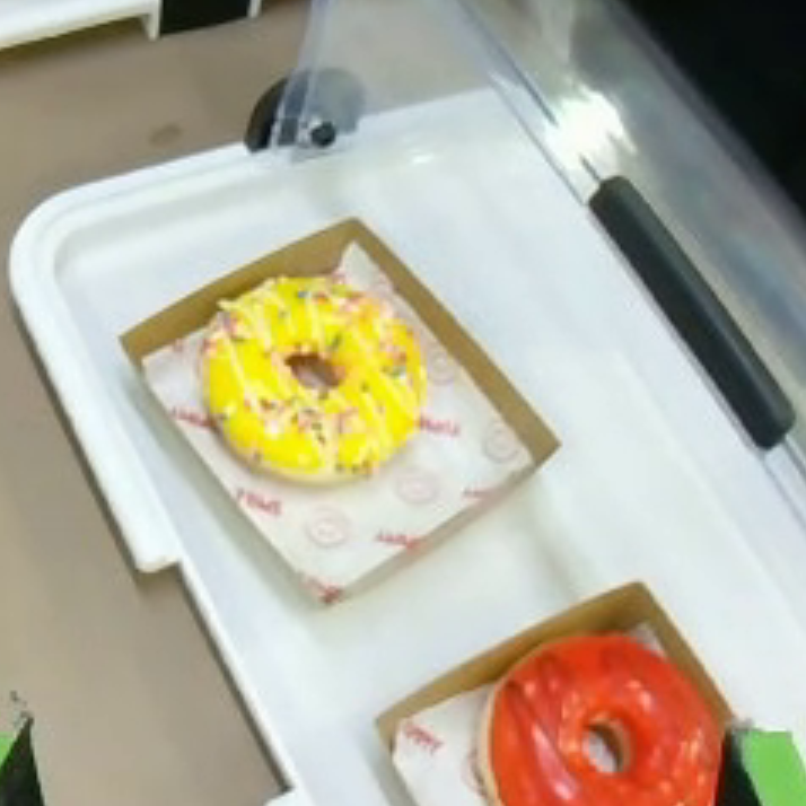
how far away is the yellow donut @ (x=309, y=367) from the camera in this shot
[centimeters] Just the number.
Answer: 50.9
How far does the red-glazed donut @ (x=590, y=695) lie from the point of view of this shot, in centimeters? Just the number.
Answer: 45.2
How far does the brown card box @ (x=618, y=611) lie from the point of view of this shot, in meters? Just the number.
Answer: 0.480
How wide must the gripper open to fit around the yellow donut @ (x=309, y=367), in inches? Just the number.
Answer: 3.8
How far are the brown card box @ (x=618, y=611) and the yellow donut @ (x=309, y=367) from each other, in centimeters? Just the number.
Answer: 16.1
